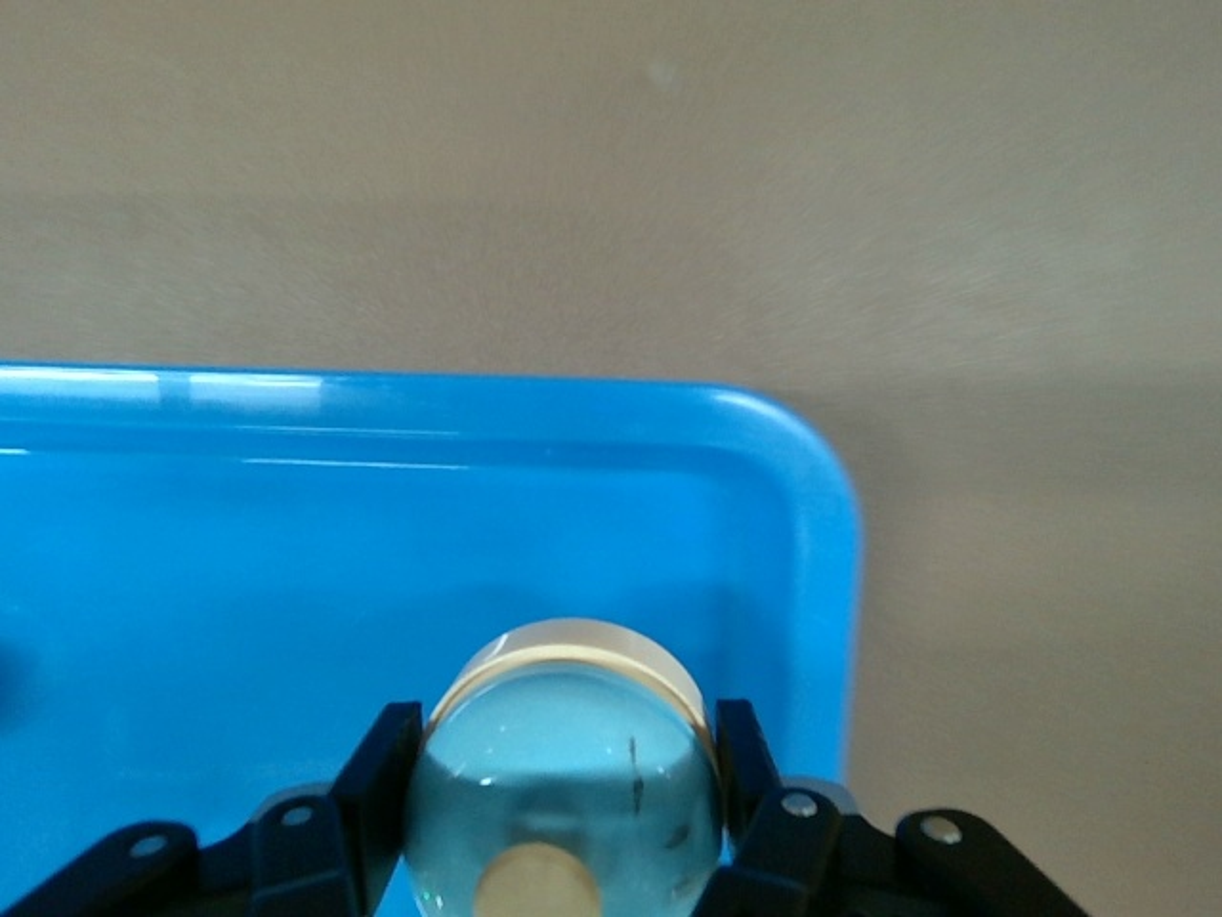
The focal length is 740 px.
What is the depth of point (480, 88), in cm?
18.3
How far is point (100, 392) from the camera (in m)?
0.159
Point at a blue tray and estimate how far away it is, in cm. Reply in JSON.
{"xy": [287, 535], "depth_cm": 19.6}
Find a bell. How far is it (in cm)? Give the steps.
Location: (566, 776)
Edge pixels: (415, 767), (718, 767)
Apparent size = 718 − 415 = 303 px
Actual size ≈ 5.4 cm
Distance from the camera = focal length × actual size ÷ apparent size = 740 × 5.4 ÷ 303 = 13.2 cm
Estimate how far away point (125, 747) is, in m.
0.205
